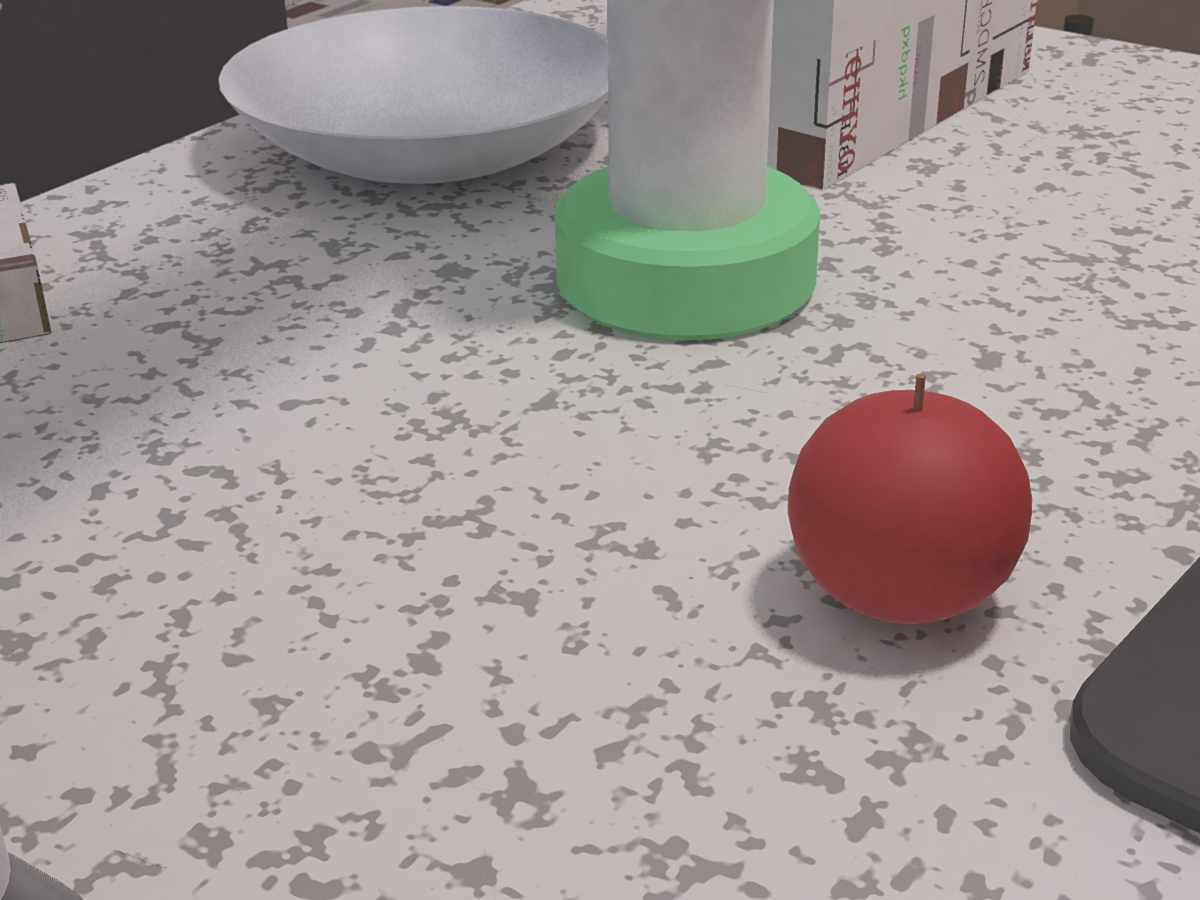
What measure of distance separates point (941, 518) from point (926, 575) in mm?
16

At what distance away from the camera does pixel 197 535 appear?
0.503 m

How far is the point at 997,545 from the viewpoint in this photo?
43.2cm

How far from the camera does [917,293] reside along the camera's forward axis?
25.02 inches

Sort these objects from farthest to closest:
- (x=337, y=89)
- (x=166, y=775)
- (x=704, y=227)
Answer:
(x=337, y=89), (x=704, y=227), (x=166, y=775)

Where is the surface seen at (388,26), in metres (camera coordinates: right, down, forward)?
(-0.103, -0.207, 0.821)

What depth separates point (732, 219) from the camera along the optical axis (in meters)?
0.604

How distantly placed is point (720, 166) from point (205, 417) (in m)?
0.198

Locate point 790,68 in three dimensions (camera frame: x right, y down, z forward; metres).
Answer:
(0.080, -0.160, 0.705)

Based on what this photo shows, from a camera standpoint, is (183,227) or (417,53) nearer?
(183,227)

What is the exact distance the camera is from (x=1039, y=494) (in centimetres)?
51.6

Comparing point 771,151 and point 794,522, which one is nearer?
point 794,522

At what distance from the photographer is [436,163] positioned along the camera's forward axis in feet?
2.266

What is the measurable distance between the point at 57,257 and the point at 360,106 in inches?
7.26

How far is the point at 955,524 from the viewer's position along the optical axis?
425 mm

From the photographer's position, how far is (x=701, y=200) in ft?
1.954

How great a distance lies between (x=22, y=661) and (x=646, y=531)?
179 millimetres
